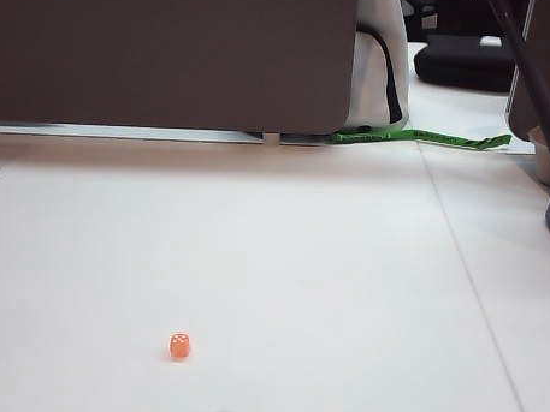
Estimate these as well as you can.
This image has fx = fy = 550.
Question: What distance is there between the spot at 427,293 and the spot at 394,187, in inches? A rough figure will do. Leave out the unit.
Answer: 8

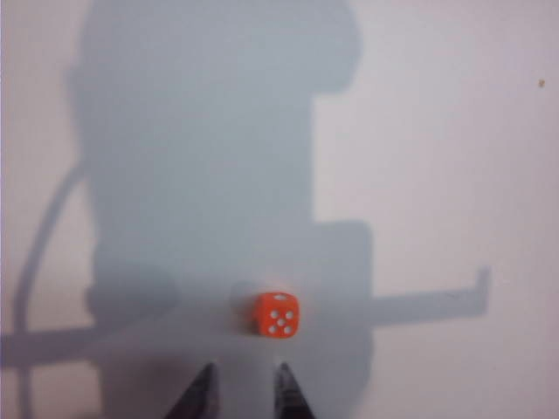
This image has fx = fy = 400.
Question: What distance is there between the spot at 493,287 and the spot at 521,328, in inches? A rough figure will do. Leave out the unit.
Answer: 1

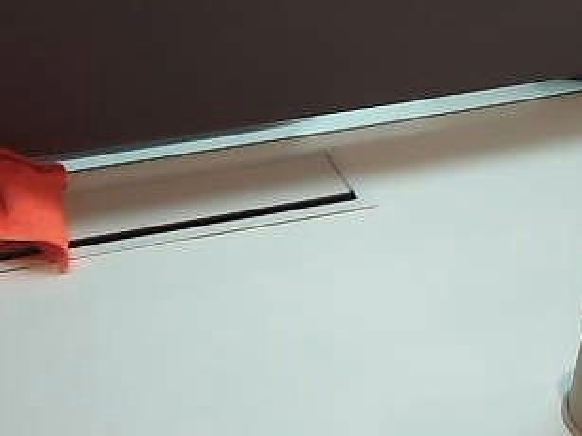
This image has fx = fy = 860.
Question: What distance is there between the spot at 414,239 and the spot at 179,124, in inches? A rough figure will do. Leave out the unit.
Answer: 9

